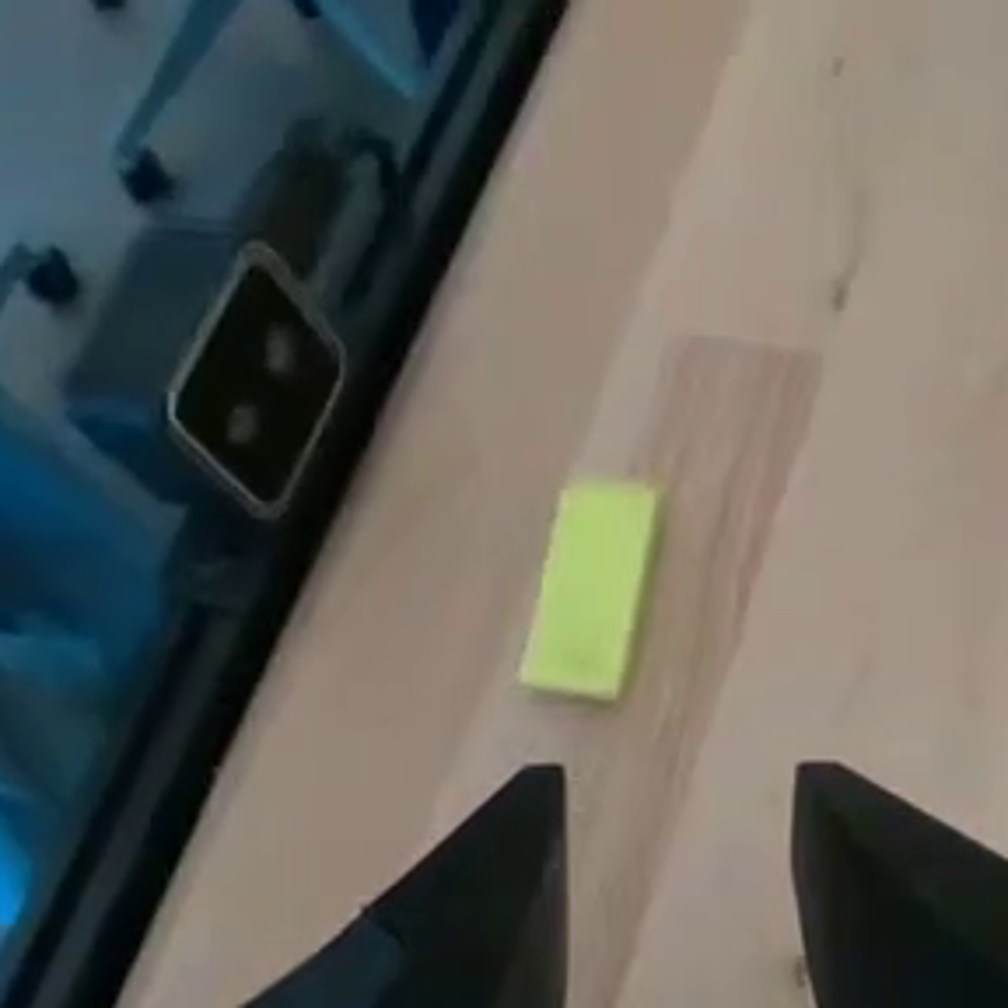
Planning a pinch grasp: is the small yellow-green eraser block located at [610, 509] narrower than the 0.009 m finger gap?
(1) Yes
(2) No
2
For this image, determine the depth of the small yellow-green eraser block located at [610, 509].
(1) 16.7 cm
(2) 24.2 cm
2
